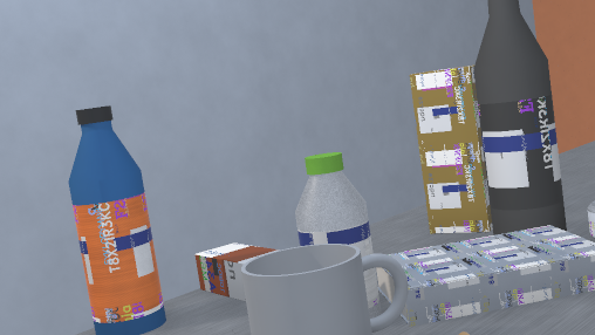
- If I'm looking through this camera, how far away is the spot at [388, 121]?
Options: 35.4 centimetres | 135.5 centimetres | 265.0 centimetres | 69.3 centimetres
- 135.5 centimetres
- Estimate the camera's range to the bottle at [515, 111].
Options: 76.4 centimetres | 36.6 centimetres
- 76.4 centimetres
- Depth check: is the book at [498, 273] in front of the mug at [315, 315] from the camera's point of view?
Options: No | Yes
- No
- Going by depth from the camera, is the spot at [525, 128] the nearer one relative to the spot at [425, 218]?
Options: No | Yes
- Yes
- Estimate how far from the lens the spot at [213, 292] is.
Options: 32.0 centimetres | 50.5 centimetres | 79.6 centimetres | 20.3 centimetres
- 79.6 centimetres
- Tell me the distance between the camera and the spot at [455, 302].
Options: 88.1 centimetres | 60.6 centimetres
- 60.6 centimetres
